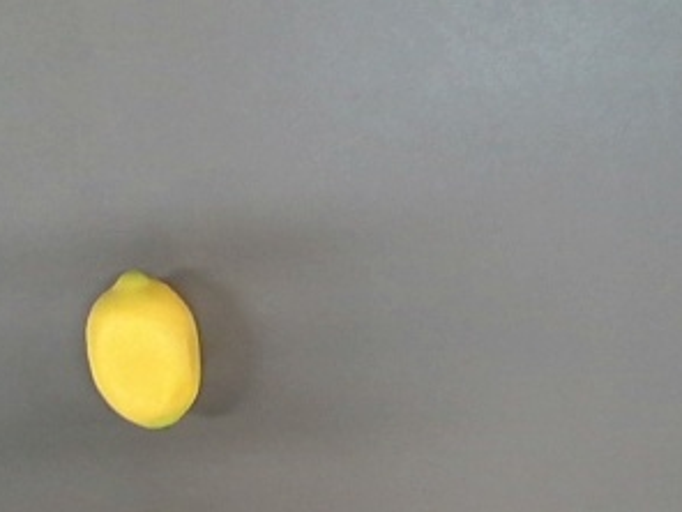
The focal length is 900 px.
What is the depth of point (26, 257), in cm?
53.5
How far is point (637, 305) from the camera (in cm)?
53.7
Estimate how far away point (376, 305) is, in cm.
54.0
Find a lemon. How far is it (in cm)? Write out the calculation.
Pixel: (141, 337)
Opposite edges: (142, 273), (142, 425)
Apparent span = 425 − 273 = 152 px
Physical span ≈ 8.7 cm
Distance from the camera = focal length × physical span ÷ apparent span = 900 × 8.7 ÷ 152 = 51.5 cm
